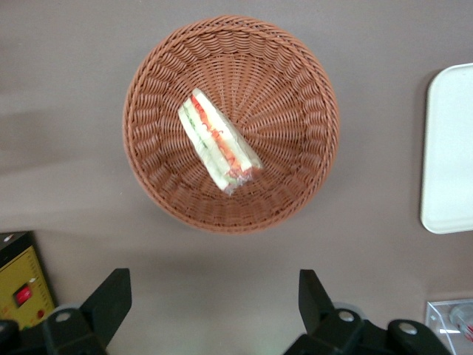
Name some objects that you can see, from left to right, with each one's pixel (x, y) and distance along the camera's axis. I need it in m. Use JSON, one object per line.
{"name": "yellow black box", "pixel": [26, 298], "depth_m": 0.470}
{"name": "wrapped sandwich", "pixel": [228, 158], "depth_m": 0.334}
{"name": "brown wicker basket", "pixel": [273, 89], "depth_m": 0.406}
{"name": "white tray", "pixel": [447, 204], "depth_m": 0.474}
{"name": "clear plastic container", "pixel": [451, 321], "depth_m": 0.538}

